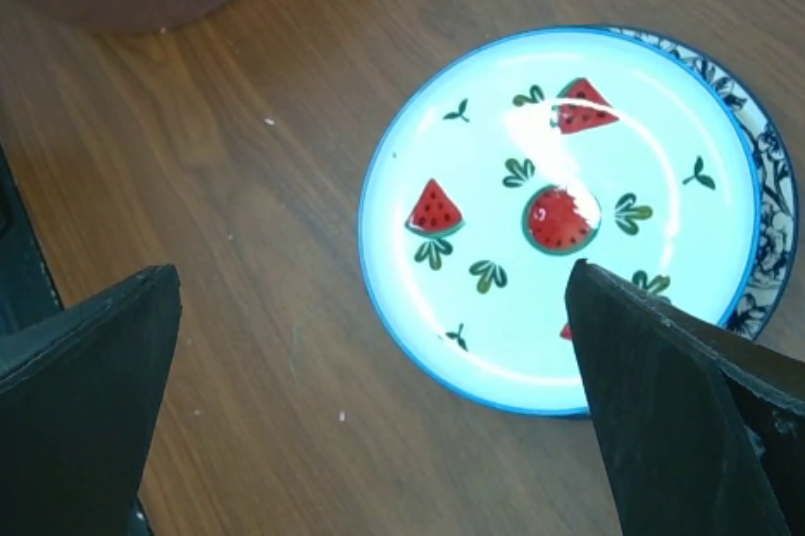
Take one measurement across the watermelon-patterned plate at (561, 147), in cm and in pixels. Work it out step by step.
Real size ≈ 20.5 cm
Opposite edges: (384, 323), (726, 106)
Size in pixels = √((726 - 384)² + (323 - 106)²) = 405 px
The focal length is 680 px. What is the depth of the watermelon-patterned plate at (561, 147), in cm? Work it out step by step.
Depth = focal length × real size / size in pixels = 680 × 20.5 / 405 = 34.4 cm
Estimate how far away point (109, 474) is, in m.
0.11
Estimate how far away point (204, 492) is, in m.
0.44
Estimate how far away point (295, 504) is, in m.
0.41
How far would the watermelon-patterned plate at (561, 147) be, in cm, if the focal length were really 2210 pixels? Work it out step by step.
Depth = focal length × real size / size in pixels = 2210 × 20.5 / 405 = 111.9 cm
